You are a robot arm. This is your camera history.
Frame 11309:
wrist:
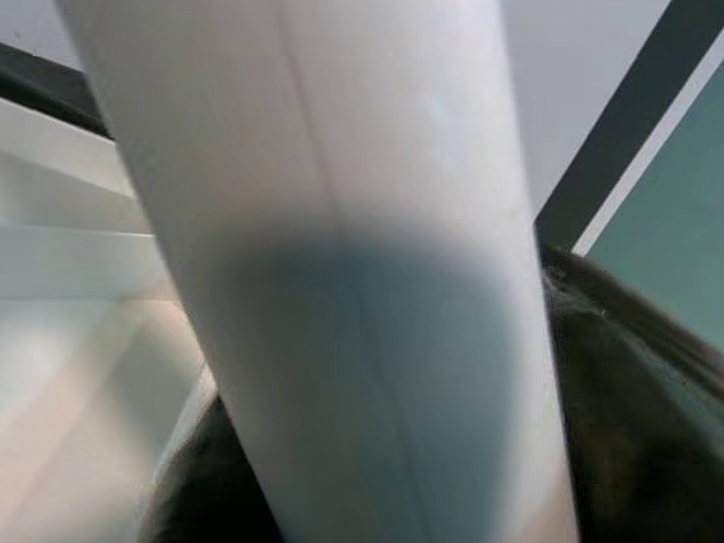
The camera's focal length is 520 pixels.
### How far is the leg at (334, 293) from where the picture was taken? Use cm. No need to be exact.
About 5 cm

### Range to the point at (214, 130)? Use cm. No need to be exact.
About 5 cm

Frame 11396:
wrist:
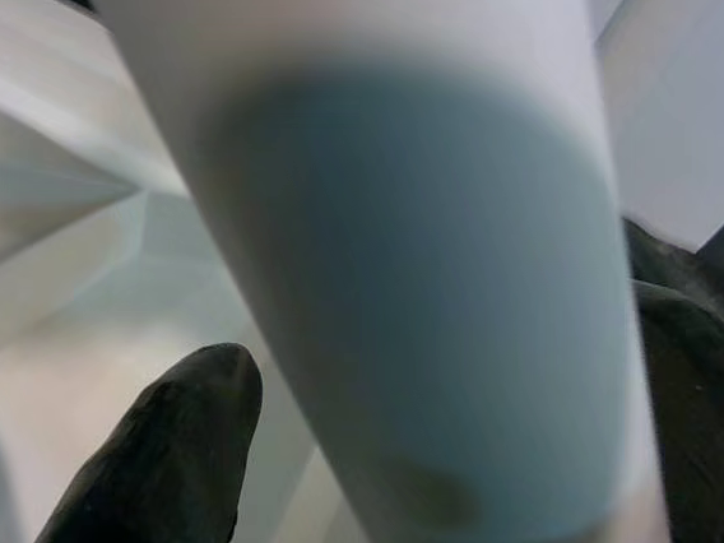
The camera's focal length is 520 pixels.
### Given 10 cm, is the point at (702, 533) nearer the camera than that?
Yes

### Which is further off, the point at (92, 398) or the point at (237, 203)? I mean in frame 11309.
The point at (92, 398)

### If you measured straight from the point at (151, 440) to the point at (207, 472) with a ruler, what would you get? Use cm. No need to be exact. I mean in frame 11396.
About 1 cm

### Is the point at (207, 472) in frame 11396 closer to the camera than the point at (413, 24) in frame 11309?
No

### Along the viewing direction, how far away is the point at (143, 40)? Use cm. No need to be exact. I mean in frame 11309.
About 5 cm

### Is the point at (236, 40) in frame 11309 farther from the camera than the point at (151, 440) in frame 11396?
No

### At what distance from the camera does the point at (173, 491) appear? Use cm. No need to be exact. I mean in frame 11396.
About 6 cm

